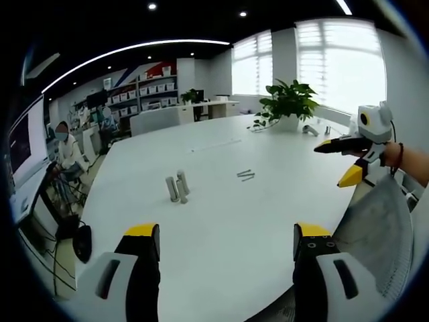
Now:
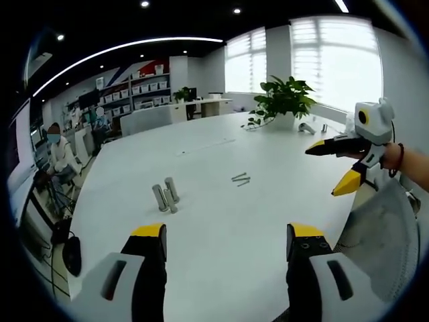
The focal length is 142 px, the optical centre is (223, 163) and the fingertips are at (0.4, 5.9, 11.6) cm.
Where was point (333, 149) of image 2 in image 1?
[338, 147]
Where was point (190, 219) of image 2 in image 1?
[198, 210]
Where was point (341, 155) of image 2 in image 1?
[346, 153]
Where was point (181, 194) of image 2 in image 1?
[191, 187]
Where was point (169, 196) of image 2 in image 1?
[181, 188]
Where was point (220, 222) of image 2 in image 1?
[226, 212]
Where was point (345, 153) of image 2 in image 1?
[350, 151]
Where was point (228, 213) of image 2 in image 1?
[234, 205]
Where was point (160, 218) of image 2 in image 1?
[171, 208]
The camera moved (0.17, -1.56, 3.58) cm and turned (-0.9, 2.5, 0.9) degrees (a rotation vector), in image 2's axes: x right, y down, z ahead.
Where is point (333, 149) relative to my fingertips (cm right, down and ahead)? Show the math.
In image 1: (338, 147)
Lens distortion: too large to triangulate
Depth ≈ 21.4 cm
Right of the camera ≈ 21.2 cm
Down from the camera ≈ -2.8 cm
Offset = (right, down, depth) - fingertips = (21.2, -2.8, 21.4) - (0.4, 5.9, 11.6) = (20.8, -8.7, 9.8) cm
Between the fingers? no
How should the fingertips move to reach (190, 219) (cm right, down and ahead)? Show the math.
In image 1: (198, 210)
Lens distortion: too large to triangulate
Depth ≈ 28.2 cm
Right of the camera ≈ -7.2 cm
Down from the camera ≈ 11.8 cm
Offset = (right, down, depth) - fingertips = (-7.2, 11.8, 28.2) - (0.4, 5.9, 11.6) = (-7.6, 5.9, 16.6) cm
Between the fingers? no
